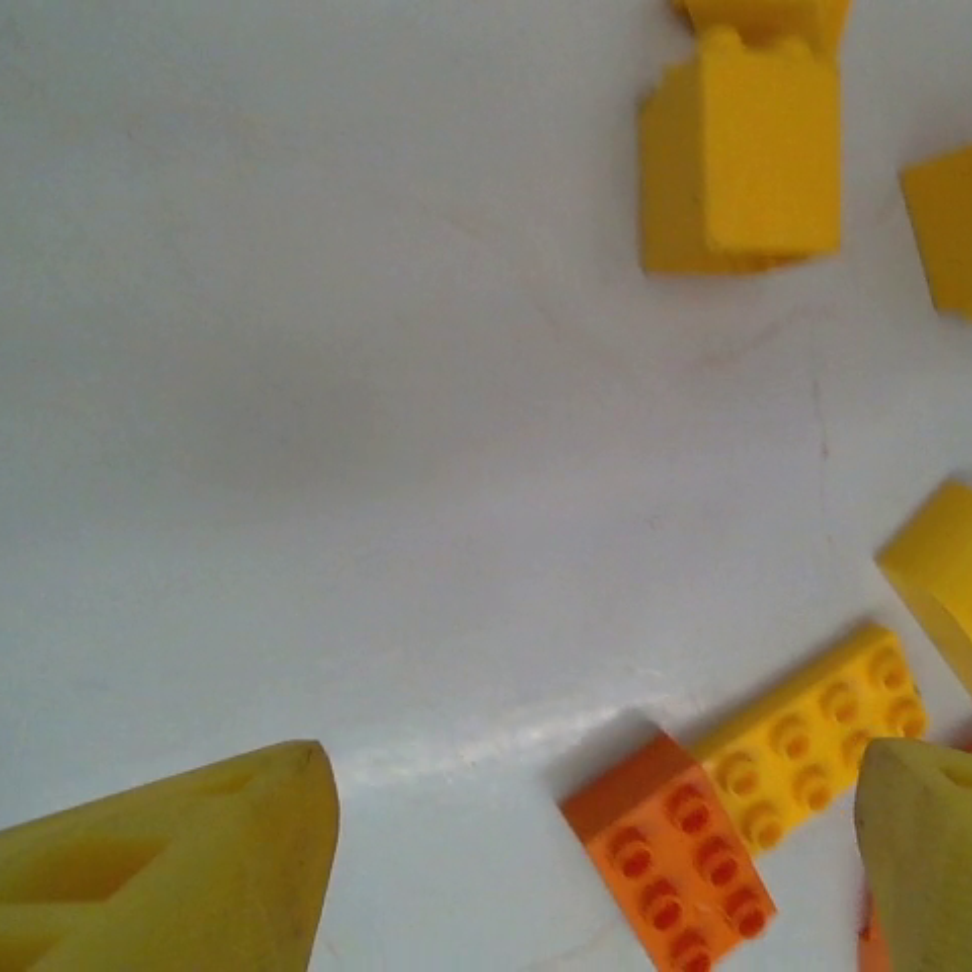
Which side edge of the image, right or left, would the orange brick at <673, 861> reach first if pushed sideways along the shortest route out? right
From the camera's view, does the yellow brick at <808, 736> add to the count of things on the gripper's right side? yes
If someone wants the gripper to back off from the yellow brick at <808, 736>, which way, right or left, should they move it in the camera's view? left
From the point of view of a person staring straight into this camera, is the orange brick at <673, 861> toward their right or left? left
